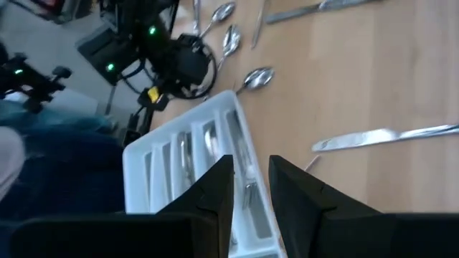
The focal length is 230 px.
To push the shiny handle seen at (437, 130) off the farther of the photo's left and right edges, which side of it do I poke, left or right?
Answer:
Right
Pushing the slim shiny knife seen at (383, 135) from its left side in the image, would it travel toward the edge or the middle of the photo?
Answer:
The edge
